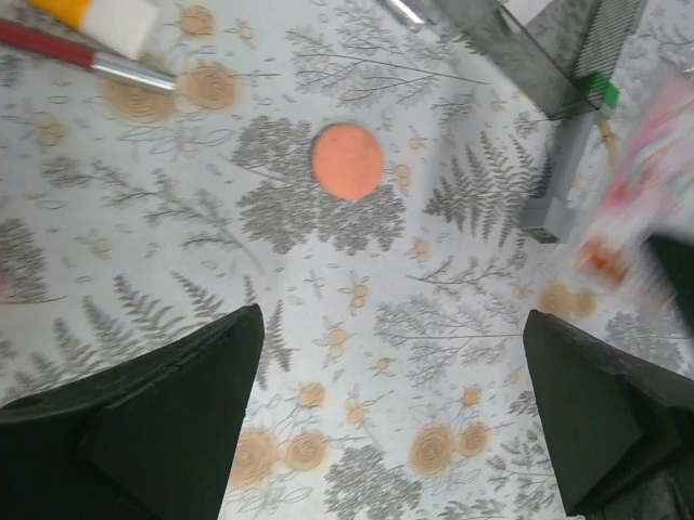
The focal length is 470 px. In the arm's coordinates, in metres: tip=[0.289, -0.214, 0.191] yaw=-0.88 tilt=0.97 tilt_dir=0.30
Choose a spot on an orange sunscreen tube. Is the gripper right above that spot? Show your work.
Orange sunscreen tube: at (115, 21)
Spot straight below the gripper: (262, 290)
Error right in the image: about -0.084 m
Error up in the image: about 0.148 m
Image right, in the arm's axes = (cos(yaw), sin(yaw)) = (cos(-0.88), sin(-0.88)) = (0.637, -0.771)
Image up, in the arm's axes = (-sin(yaw), cos(yaw)) = (0.771, 0.637)
Move = error right * image right + error up * image up = -0.084 * (0.637, -0.771) + 0.148 * (0.771, 0.637) = (0.061, 0.159) m
Target = tip + move = (0.289, -0.214) + (0.061, 0.159) = (0.350, -0.055) m
Distance to move = sqrt(0.061^2 + 0.159^2) = 0.170 m
Lined up (within 0.02 m)? 0.170 >= 0.02, so no
